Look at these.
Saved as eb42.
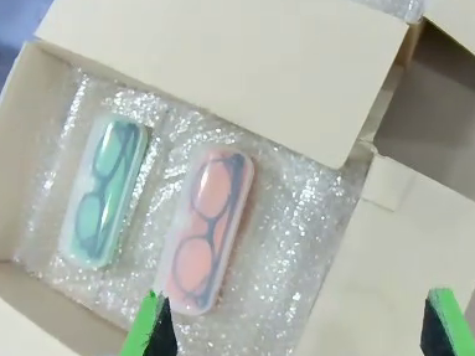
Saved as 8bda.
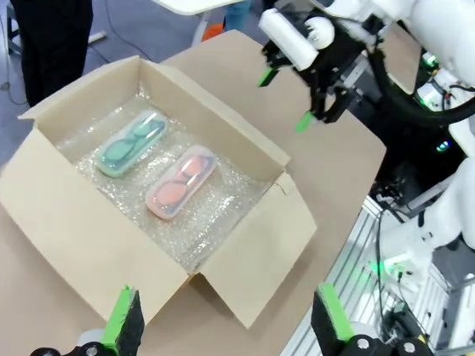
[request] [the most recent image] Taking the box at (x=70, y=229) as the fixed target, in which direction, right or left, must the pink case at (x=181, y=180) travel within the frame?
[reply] left
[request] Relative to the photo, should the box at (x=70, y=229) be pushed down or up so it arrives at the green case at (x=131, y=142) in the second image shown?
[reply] up
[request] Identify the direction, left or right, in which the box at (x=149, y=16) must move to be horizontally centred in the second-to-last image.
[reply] right
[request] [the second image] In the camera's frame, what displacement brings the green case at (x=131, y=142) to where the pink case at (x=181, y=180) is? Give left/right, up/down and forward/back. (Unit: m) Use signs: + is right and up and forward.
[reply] 0.089, -0.069, 0.020
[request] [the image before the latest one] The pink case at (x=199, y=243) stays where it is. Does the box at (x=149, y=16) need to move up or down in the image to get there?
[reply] down
